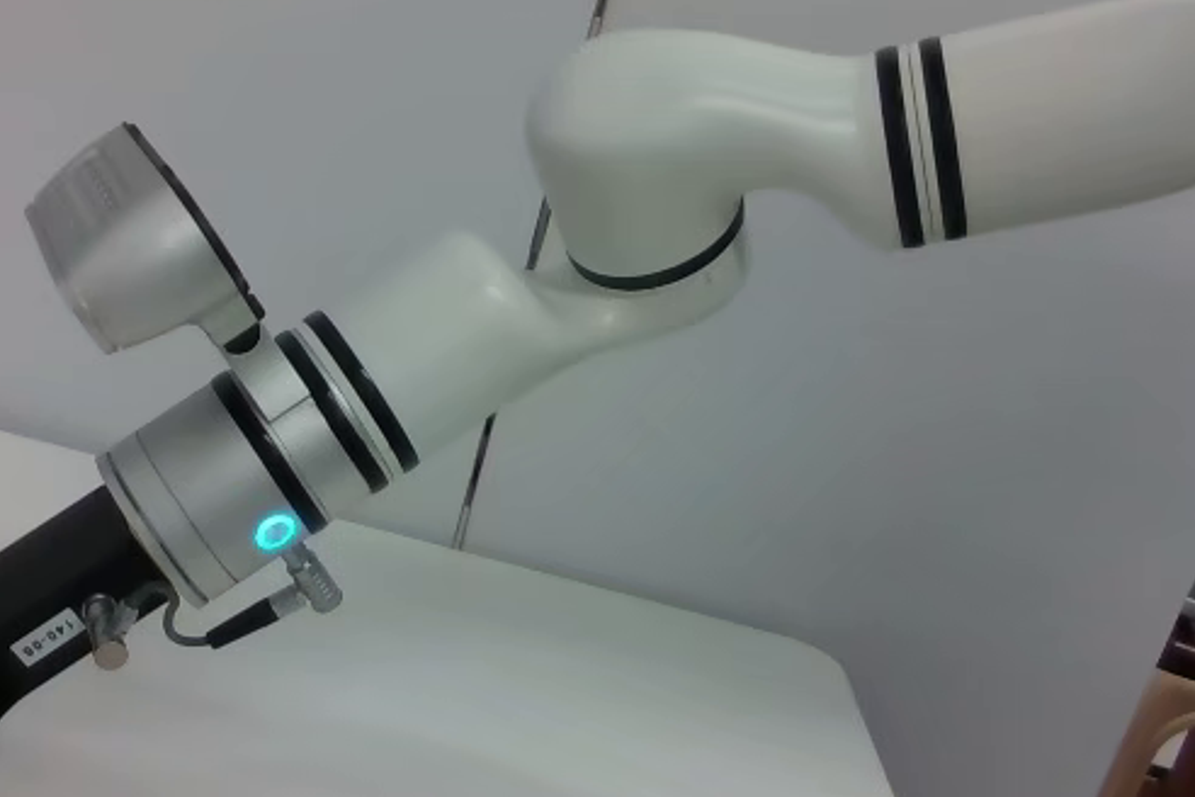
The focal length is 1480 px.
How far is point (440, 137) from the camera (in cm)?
77.2
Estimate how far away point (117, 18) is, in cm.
77.1
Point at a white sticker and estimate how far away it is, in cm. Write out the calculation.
Pixel: (47, 637)
Endpoints: (19, 657), (77, 618)
Apparent span = sqrt((77 - 19)**2 + (657 - 618)**2) = 70 px
Actual span ~ 2.0 cm
Distance = focal length * actual span / apparent span = 1480 * 2.0 / 70 = 42.3 cm
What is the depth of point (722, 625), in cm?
80.1
